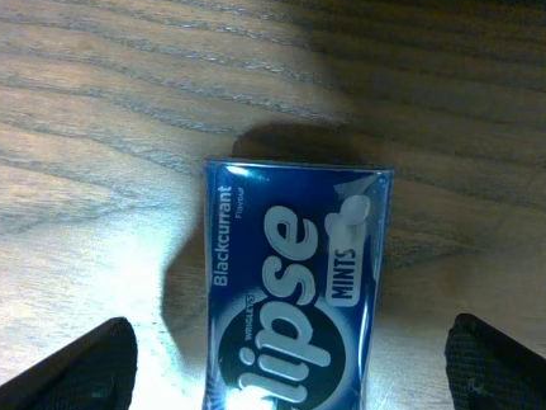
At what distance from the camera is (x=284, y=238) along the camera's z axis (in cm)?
8.2

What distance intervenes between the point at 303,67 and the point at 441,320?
0.240 feet

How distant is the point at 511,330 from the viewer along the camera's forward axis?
103 millimetres

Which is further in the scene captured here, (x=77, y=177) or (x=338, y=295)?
(x=77, y=177)

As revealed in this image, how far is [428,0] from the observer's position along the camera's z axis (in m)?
0.095

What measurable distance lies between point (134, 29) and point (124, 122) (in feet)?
0.077

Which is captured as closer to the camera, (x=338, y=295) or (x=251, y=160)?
(x=338, y=295)

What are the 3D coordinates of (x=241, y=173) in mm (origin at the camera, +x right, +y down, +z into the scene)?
(-6, -6, 81)

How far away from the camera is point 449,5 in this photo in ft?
0.309

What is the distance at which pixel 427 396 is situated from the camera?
0.353 feet

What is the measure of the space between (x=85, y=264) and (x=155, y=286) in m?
0.020

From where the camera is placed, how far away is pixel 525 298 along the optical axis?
0.101m

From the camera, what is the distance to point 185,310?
4.45 inches

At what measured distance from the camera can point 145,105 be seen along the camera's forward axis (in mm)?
107

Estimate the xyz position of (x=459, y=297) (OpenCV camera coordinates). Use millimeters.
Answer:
(48, 24, 103)

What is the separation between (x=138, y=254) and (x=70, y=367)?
0.043 meters

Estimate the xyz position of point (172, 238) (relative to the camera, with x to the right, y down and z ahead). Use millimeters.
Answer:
(-26, 9, 111)

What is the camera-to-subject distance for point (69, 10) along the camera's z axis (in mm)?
106

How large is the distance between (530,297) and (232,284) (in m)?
0.075

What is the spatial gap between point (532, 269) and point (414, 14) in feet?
0.227

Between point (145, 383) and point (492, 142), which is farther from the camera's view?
point (145, 383)
